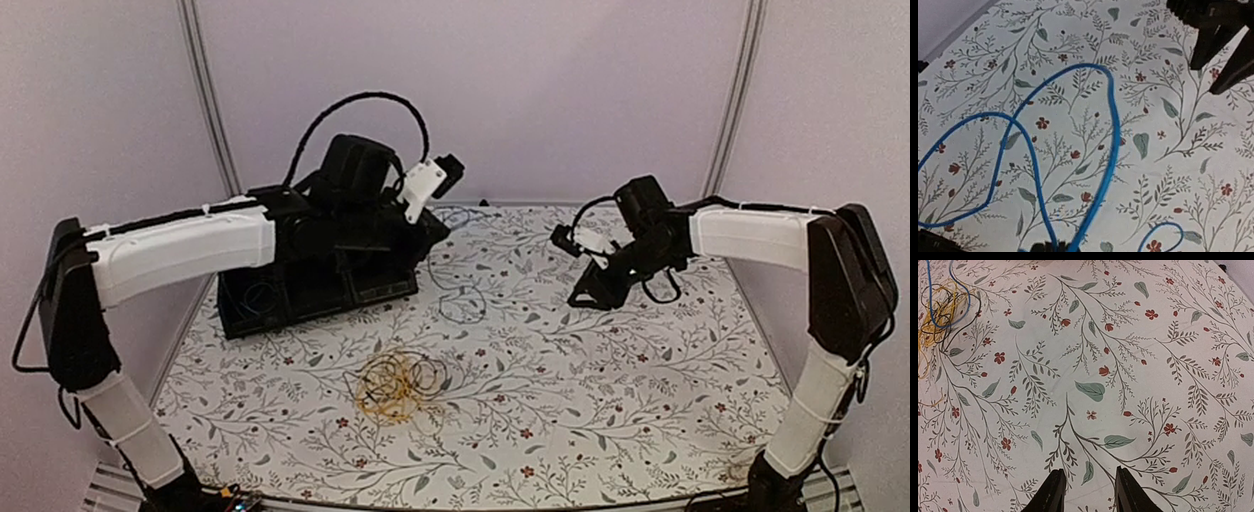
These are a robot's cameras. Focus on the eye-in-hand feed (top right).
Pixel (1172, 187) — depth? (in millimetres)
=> 340 millimetres
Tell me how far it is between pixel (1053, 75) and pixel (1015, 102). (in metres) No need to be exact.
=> 0.06 metres
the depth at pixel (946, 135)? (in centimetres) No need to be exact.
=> 39 centimetres
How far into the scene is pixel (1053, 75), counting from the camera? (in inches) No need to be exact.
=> 17 inches
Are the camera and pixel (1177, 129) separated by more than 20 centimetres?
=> Yes
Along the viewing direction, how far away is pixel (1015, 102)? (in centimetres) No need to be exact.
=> 41 centimetres
